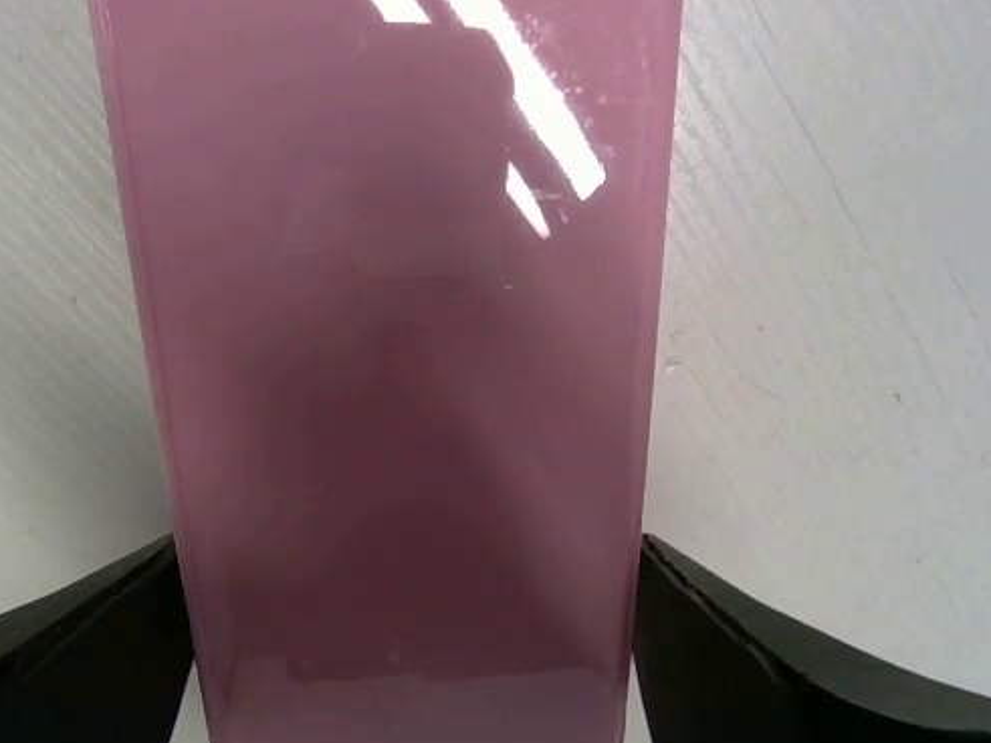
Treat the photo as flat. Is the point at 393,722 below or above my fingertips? below
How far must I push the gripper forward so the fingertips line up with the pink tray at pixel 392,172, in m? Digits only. 0.010
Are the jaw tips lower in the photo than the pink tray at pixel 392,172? yes
